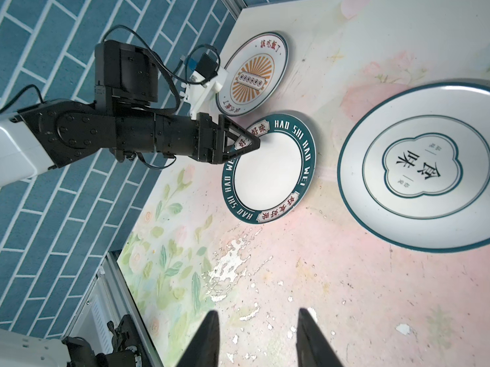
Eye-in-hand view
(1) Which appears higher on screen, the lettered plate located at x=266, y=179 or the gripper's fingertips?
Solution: The lettered plate located at x=266, y=179.
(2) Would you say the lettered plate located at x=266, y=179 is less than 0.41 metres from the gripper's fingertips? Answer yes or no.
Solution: Yes.
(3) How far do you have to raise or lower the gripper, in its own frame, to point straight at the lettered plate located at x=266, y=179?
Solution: 0.066 metres down.
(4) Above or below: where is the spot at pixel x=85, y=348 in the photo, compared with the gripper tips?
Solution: Below.
